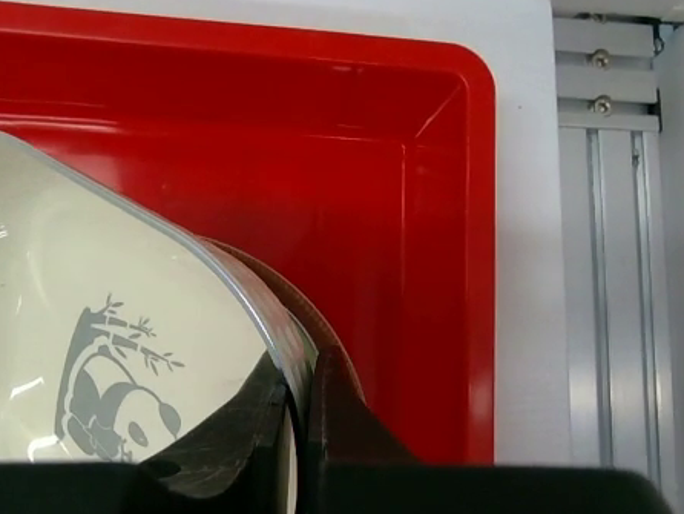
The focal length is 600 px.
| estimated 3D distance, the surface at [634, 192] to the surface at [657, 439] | 15 cm |
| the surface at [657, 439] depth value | 35 cm |
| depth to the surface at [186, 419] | 17 cm |
